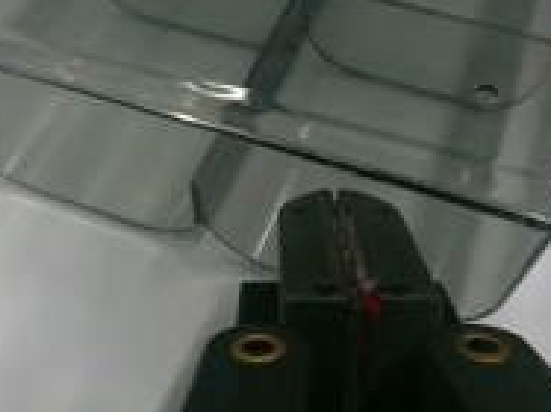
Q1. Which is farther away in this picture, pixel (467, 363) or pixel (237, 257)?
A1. pixel (237, 257)

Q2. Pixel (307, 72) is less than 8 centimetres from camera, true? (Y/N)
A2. N

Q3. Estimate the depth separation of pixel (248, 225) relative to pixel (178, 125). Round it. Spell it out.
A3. two centimetres

